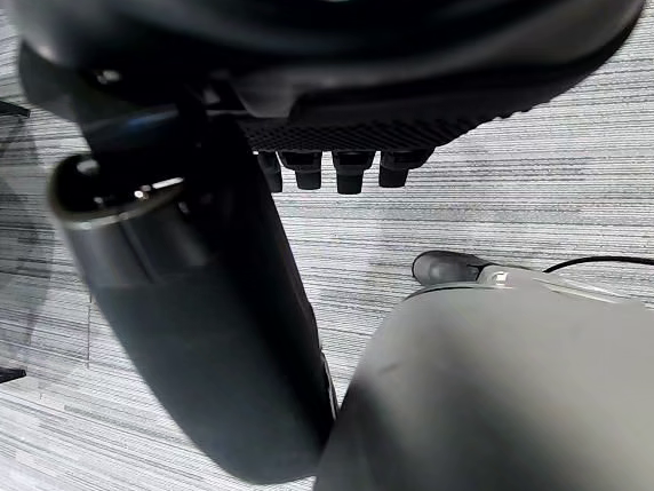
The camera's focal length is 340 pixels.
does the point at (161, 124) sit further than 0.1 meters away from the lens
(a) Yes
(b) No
(b)
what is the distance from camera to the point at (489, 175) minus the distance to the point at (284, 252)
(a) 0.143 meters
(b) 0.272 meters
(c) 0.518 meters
(c)
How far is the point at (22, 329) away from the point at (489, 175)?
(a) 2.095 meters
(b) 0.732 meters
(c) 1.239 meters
(c)
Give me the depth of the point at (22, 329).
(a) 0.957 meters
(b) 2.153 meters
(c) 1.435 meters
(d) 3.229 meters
(a)
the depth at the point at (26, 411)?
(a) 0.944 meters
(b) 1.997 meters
(a)
